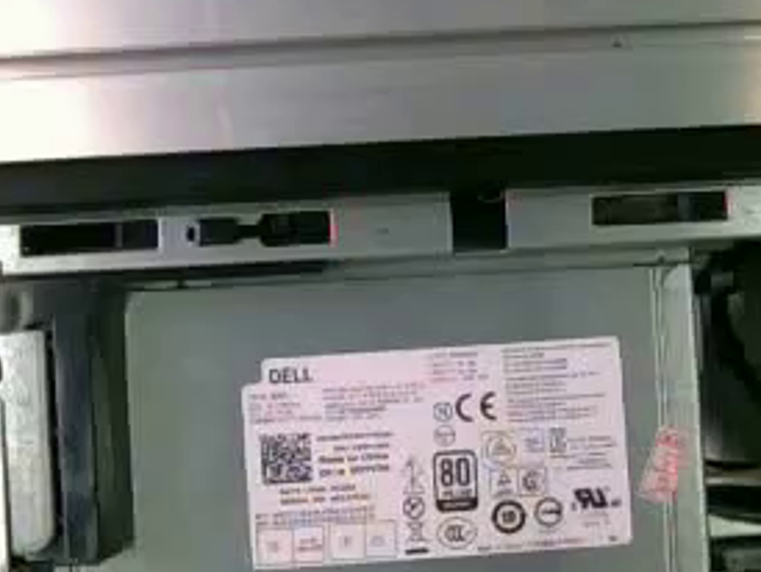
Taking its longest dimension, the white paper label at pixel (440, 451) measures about 0.077 meters.
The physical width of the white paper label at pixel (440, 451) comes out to 0.042 meters.
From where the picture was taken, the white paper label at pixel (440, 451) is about 0.224 meters away.
